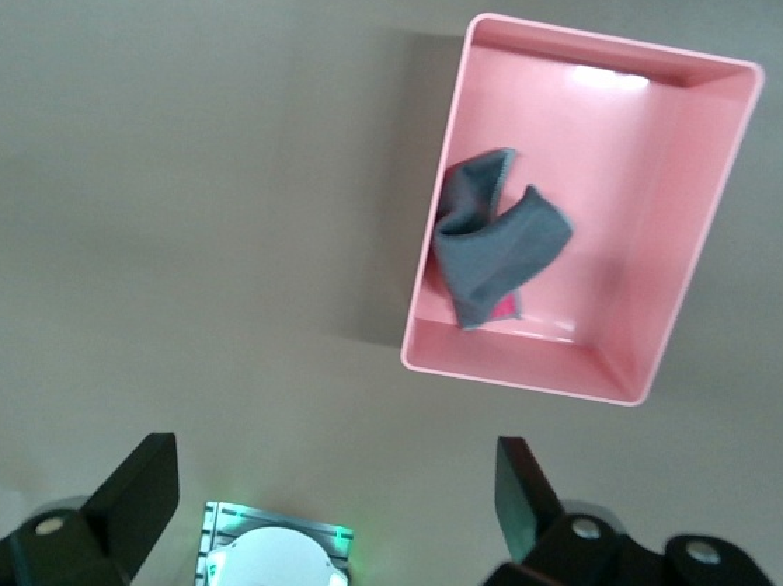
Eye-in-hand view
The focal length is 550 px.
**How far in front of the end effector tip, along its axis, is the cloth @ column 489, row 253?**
0.354m

